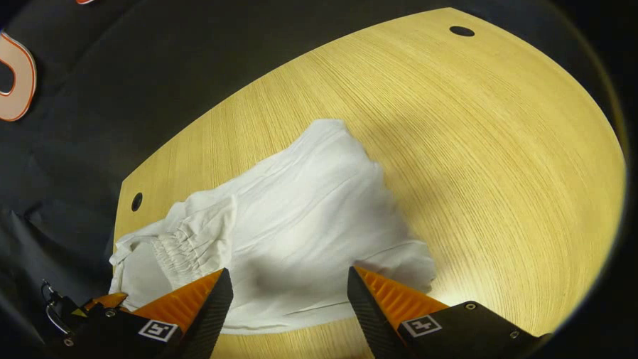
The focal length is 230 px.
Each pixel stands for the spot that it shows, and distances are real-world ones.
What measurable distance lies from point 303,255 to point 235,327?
0.141 metres

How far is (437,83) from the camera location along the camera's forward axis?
27.2cm

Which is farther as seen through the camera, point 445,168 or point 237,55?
point 237,55

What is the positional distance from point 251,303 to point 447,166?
0.852 feet

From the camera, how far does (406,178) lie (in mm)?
239

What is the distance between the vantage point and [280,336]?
0.205 metres

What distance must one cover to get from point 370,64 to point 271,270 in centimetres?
37.7

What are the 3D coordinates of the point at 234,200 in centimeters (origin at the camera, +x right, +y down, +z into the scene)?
(-10.8, 3.2, 27.8)

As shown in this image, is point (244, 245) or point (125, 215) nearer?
point (244, 245)

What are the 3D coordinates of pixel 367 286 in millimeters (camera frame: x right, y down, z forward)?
(32, 74, 125)

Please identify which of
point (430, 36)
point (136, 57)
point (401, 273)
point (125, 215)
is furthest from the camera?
point (125, 215)

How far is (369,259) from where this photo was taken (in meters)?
0.178

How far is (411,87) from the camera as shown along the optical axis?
28.8 centimetres

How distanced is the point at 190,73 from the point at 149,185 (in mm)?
320

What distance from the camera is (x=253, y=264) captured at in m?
0.204

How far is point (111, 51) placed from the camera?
0.708ft

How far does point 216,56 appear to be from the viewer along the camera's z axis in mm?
351

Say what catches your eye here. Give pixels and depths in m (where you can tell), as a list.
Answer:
- wooden worktop (502, 149)
- gathered elastic waist (182, 245): 0.208 m
- white trousers (289, 213): 0.215 m
